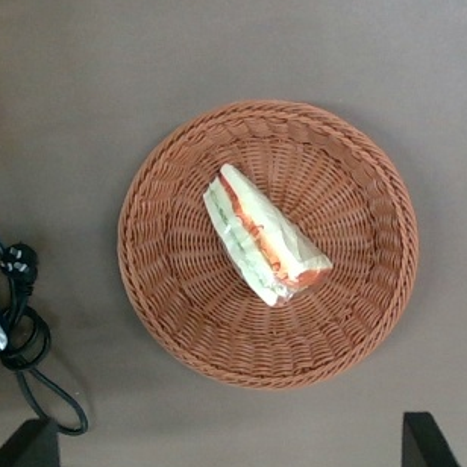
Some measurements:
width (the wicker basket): 290 millimeters
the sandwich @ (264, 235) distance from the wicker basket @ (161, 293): 145 millimeters
